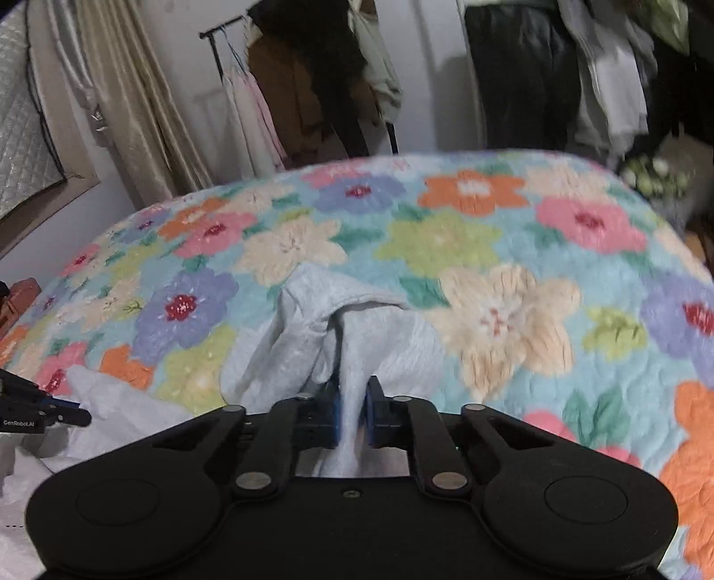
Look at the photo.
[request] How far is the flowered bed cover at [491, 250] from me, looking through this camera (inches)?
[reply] Estimated at 12.9 inches.
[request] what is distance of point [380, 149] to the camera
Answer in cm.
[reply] The camera is 95.0 centimetres from point [380, 149].
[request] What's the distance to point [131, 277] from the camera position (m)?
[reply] Roughly 0.502 metres from the viewpoint.
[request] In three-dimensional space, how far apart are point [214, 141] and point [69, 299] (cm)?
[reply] Roughly 109.3 centimetres.
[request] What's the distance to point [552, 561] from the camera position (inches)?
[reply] Depth: 1.3 inches.
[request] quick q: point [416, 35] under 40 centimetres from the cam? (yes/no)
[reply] No
